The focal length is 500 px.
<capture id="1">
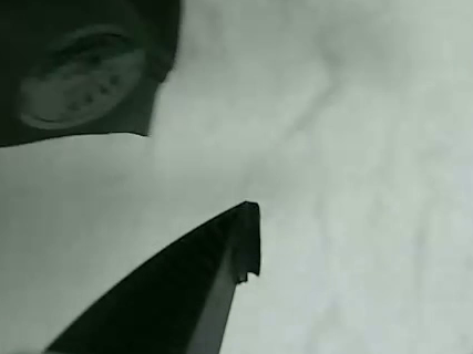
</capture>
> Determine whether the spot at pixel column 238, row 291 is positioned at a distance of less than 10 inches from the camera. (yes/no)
yes
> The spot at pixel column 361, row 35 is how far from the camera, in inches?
6.2 inches
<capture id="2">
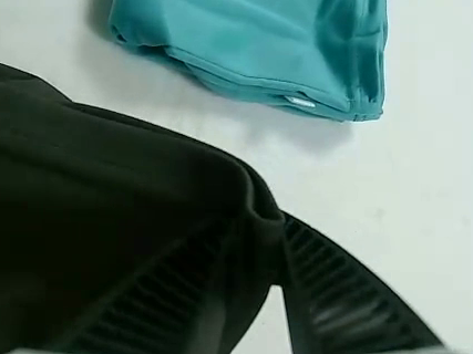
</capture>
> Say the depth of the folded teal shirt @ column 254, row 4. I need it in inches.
11.2 inches
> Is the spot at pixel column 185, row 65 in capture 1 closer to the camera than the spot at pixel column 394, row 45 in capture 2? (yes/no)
yes
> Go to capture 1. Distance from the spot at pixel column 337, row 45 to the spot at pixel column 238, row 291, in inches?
3.6 inches
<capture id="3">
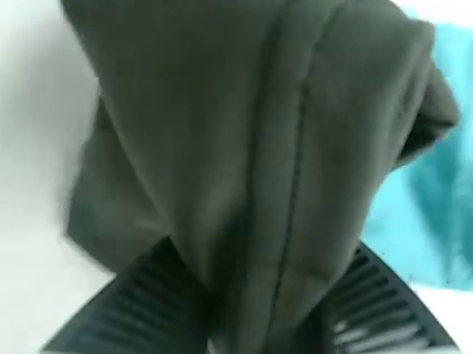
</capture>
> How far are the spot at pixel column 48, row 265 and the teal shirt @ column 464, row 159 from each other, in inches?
7.6 inches
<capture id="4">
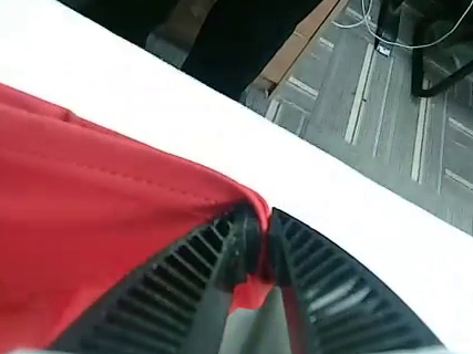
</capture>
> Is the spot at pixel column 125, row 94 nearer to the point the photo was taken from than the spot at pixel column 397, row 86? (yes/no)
yes
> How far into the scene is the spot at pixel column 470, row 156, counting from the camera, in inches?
57.0 inches
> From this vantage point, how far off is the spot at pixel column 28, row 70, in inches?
12.1 inches
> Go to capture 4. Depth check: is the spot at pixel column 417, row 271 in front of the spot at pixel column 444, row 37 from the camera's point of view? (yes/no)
yes
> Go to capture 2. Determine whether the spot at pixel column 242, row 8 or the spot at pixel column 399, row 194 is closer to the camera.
the spot at pixel column 242, row 8
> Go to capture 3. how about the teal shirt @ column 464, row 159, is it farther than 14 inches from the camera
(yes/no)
no
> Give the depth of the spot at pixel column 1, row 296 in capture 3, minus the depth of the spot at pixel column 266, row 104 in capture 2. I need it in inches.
-2.8 inches
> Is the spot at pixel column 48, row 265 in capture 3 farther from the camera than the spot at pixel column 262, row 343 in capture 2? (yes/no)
no
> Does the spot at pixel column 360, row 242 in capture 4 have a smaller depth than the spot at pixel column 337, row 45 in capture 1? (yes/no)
no
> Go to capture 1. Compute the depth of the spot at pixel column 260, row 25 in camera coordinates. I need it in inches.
6.3 inches
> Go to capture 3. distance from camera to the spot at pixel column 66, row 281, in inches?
9.1 inches
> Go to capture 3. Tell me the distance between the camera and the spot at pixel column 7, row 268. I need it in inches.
9.1 inches
